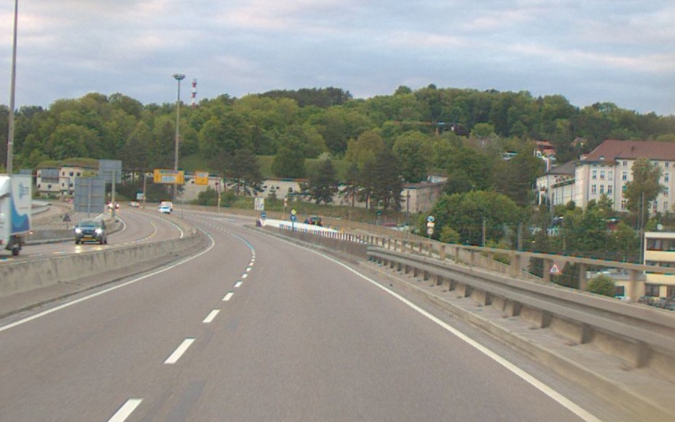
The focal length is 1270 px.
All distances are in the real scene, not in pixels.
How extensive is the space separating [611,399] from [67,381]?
5.39 m

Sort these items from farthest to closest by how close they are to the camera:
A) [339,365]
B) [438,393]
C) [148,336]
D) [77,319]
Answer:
[77,319]
[148,336]
[339,365]
[438,393]

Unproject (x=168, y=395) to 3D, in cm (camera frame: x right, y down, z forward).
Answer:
(-155, 162, 1167)

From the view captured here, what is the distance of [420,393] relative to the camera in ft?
39.4

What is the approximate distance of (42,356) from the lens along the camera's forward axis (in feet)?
48.9

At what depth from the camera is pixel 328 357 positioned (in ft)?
49.7

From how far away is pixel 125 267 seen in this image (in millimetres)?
41374

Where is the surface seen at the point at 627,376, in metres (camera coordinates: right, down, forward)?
(2.72, 1.48, 11.86)

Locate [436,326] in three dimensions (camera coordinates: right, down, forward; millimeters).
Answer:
(1574, 1752, 20097)

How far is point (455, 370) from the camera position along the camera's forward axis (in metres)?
13.9

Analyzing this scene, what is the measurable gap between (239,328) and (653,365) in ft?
27.0

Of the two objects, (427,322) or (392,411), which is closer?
(392,411)

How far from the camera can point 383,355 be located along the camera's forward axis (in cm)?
1540

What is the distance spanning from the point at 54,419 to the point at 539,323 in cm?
962

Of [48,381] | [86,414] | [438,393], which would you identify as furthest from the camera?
[48,381]

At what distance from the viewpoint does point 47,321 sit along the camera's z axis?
20271 mm

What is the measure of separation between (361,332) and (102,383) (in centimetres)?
692

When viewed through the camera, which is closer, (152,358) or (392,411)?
(392,411)

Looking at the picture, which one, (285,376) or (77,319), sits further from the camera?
(77,319)

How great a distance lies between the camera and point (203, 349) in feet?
52.3

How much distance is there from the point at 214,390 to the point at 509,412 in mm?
2893

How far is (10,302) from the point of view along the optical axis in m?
23.0

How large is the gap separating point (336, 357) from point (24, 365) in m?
3.63
